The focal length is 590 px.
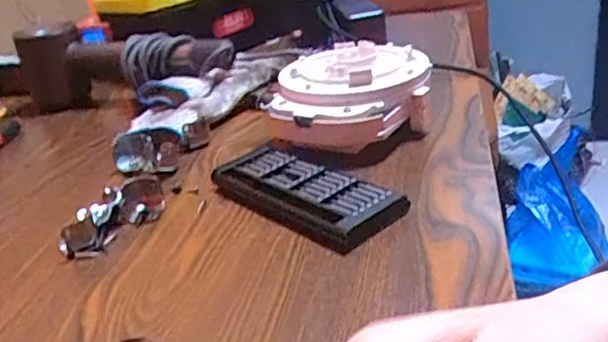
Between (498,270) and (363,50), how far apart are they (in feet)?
0.878

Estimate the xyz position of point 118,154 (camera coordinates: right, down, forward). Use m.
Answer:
(-0.169, -0.015, 0.540)

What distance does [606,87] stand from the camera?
1.731 m

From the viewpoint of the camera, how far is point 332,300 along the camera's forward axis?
346mm

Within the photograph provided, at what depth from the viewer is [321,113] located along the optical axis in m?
0.488

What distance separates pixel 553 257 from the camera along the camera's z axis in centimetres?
120.2

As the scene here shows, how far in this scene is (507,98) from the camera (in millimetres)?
1611

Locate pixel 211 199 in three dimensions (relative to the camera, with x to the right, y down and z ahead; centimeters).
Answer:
(-7.4, 2.3, 47.5)

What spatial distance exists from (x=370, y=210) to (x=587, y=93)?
4.940 ft

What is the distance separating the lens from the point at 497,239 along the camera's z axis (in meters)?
0.372

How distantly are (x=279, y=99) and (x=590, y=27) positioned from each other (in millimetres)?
1452

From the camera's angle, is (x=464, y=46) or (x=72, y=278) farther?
(x=464, y=46)

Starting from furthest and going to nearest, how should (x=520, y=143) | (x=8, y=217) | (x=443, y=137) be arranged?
(x=520, y=143)
(x=443, y=137)
(x=8, y=217)

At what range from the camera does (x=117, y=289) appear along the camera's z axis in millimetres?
380

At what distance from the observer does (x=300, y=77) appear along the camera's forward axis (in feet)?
1.741

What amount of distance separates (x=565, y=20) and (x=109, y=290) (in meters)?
1.635

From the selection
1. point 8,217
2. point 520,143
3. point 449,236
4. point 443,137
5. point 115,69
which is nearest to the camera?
point 449,236

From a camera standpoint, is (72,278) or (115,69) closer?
(72,278)

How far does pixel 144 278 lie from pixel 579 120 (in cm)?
154.5

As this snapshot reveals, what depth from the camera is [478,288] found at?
0.335 m

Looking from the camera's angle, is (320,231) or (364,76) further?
(364,76)

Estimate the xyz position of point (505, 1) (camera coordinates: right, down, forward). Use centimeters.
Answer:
(55.2, -46.4, 161.9)

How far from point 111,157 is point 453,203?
30.7 centimetres
